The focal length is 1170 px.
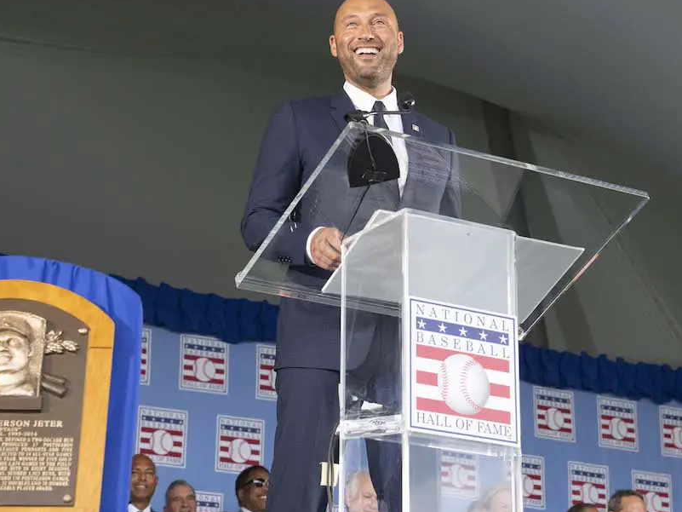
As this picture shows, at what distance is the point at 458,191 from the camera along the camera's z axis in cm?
167

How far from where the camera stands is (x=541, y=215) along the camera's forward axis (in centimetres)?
174

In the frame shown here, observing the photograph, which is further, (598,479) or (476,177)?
(598,479)

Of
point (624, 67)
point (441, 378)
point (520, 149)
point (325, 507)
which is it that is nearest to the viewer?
point (441, 378)

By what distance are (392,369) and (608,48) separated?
16.0 ft

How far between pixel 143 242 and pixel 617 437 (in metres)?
2.93

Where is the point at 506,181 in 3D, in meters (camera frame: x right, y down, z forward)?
(0.24, -0.11, 1.69)

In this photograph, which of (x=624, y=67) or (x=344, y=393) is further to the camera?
(x=624, y=67)

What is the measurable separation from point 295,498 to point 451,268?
45 cm

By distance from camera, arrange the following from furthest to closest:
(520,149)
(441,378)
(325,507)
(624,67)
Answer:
(520,149), (624,67), (325,507), (441,378)

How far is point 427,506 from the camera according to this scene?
59.4 inches

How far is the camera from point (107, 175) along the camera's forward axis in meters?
6.39

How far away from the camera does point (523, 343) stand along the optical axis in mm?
6769

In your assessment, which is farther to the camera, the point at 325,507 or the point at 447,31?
the point at 447,31

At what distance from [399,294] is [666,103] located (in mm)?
5117

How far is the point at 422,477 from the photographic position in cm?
151

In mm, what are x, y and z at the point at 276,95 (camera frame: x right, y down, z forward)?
(-394, -973, 7093)

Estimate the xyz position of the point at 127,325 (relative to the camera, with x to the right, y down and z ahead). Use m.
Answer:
(-0.35, 0.11, 1.91)

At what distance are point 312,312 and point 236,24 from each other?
5.08 metres

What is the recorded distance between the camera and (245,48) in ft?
22.9

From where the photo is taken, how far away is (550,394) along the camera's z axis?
668cm

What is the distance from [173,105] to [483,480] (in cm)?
543

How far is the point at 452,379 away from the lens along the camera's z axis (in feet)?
5.07
